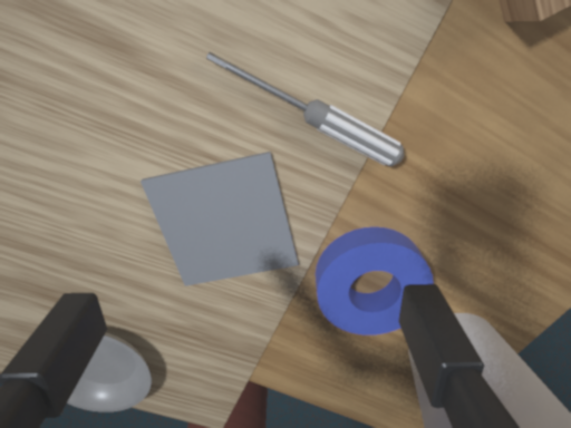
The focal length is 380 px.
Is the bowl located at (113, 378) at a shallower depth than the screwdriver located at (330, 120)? No
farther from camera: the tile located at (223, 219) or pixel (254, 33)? The tile located at (223, 219)
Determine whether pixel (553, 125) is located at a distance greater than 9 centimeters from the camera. Yes
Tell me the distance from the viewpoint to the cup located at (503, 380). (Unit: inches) 8.0 inches
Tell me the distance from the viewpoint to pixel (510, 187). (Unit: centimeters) 22.0 centimeters
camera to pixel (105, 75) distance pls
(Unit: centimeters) 19.0 centimeters
